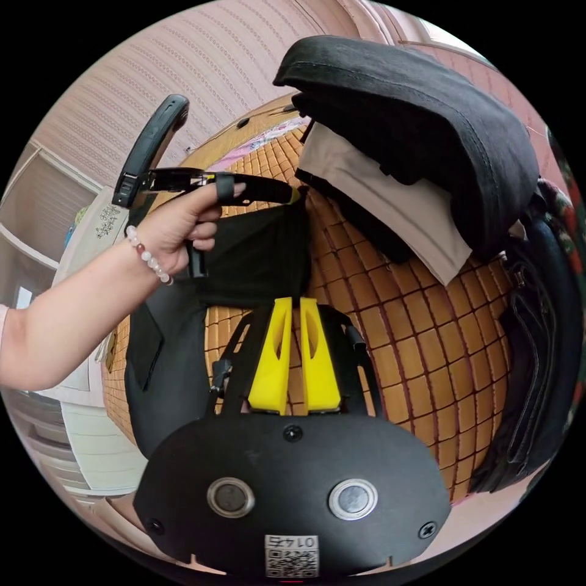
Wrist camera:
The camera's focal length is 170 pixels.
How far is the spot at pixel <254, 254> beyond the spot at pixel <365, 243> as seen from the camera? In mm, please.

61 mm

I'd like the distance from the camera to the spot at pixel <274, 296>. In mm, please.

217 mm

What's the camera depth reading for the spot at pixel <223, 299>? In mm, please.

249 mm

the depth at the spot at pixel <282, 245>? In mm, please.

234 mm

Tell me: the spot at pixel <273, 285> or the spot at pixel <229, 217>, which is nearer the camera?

the spot at pixel <273, 285>

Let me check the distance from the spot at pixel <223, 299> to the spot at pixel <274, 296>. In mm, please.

88 mm

